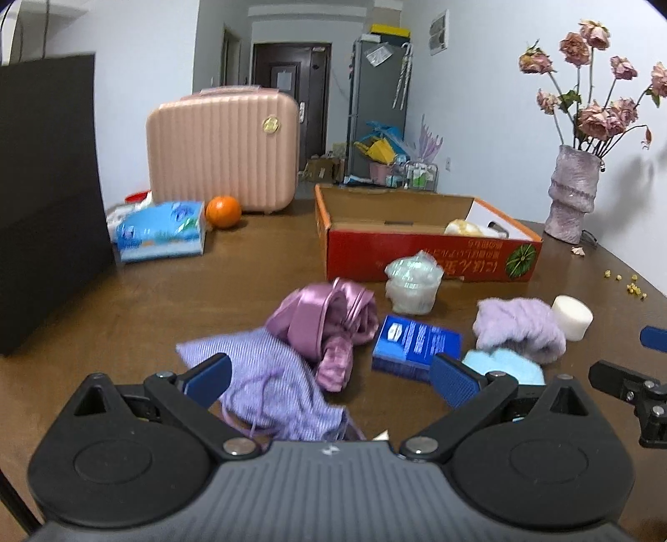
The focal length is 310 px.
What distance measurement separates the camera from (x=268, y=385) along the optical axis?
191 millimetres

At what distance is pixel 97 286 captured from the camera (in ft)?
1.12

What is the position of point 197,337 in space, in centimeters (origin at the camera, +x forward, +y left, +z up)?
(27.9, 13.0, -5.7)

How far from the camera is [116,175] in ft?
7.90

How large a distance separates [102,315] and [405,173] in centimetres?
207.6

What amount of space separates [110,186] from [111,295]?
3.03 m

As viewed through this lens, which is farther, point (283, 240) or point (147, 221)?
point (283, 240)

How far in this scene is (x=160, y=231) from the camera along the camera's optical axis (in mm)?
393

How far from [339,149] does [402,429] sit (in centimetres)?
467.3

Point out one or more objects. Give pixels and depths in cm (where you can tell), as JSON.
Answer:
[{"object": "pink ribbed hard case", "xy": [223, 152], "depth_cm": 51.8}, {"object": "lilac ribbed drawstring pouch", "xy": [267, 383], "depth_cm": 19.2}, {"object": "bunched pink satin cloth", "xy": [329, 321]}, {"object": "brown wooden table", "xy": [146, 300], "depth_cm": 32.4}, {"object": "blue tissue pack", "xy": [160, 231], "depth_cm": 39.3}]

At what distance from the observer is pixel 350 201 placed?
558mm

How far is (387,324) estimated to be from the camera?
276 mm

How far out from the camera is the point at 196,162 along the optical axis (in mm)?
522

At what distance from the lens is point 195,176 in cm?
53.6

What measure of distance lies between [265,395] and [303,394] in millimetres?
26

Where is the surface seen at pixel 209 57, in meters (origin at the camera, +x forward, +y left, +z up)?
(2.304, 1.200, 2.162)

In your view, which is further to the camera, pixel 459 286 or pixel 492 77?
pixel 492 77

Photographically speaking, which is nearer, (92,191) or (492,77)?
(92,191)
